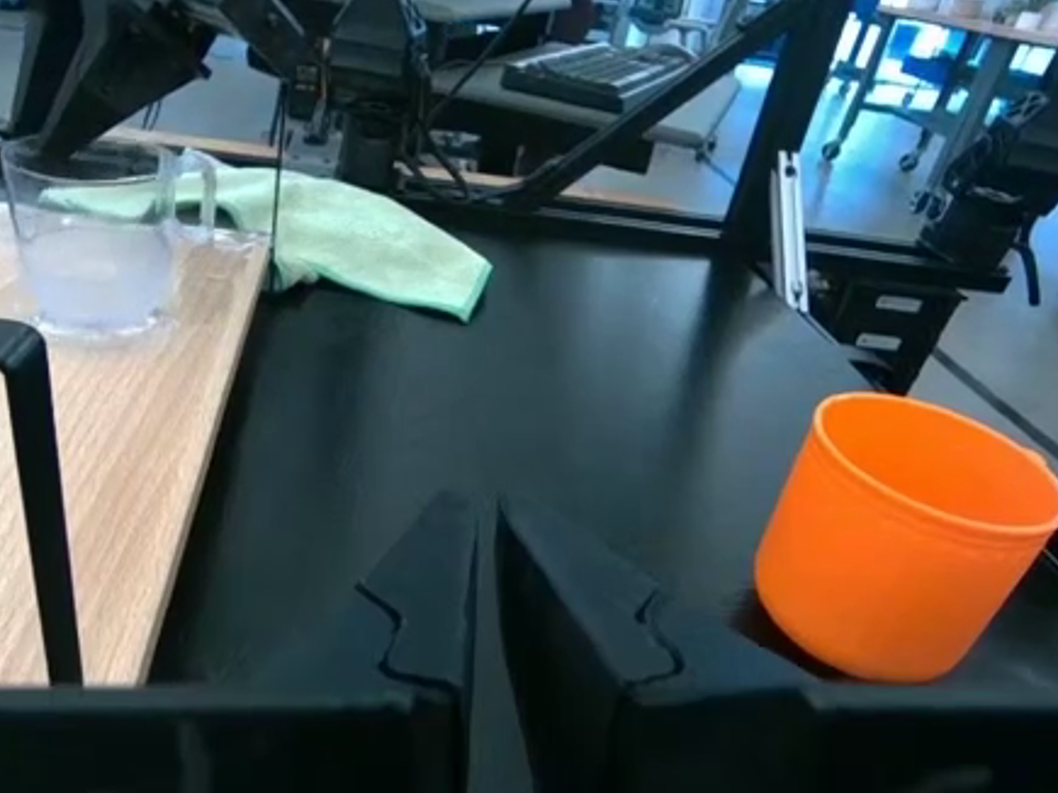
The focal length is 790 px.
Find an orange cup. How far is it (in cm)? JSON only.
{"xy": [920, 516], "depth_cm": 26.3}
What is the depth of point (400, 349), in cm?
48.9
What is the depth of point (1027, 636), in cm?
34.1
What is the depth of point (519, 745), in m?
0.262
